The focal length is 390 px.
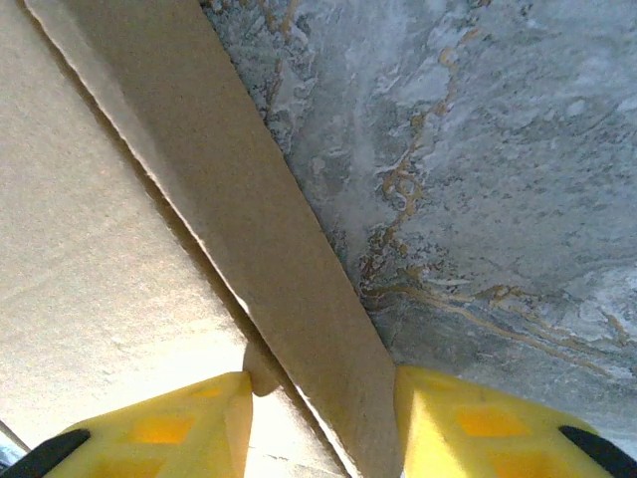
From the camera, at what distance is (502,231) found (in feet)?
0.300

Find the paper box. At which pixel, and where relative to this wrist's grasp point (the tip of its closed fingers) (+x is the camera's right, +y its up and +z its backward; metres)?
(91,259), offset (-0.057, 0.030, -0.002)

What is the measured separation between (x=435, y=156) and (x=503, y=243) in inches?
1.05

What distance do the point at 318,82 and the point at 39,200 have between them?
71 mm

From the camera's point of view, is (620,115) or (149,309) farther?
(149,309)

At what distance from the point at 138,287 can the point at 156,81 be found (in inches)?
1.87

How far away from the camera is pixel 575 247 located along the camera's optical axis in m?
0.086

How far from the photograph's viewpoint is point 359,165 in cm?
9.7

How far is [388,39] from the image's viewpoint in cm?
8.1

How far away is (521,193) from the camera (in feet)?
0.281

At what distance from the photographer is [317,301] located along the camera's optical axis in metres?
0.099

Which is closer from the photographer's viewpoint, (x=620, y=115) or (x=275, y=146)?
(x=620, y=115)

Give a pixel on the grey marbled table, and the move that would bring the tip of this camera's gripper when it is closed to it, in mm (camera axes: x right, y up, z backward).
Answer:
(498, 179), offset (39, 49, 7)

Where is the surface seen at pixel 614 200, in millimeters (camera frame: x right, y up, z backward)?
(61, 8, -79)

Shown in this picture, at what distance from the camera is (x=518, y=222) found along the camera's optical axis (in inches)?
3.50

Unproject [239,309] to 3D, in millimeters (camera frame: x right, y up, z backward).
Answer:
(-18, -15, -85)

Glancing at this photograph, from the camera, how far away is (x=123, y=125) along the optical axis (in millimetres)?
69

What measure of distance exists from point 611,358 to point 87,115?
12.9 cm
